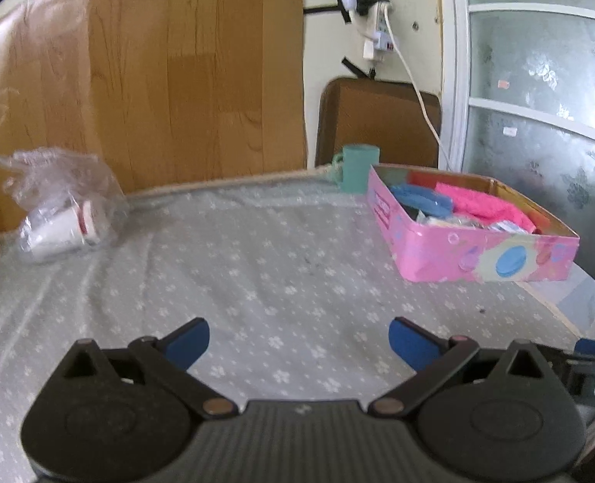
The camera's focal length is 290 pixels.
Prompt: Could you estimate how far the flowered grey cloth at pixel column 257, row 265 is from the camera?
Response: 32.5 cm

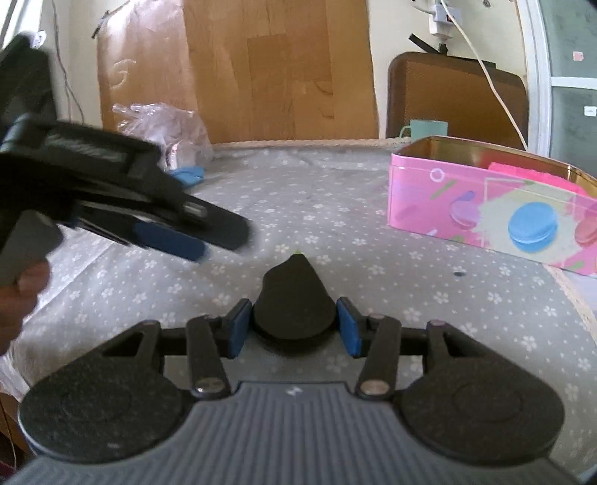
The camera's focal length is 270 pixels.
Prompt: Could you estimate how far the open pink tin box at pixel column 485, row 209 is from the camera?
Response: 18.8 cm

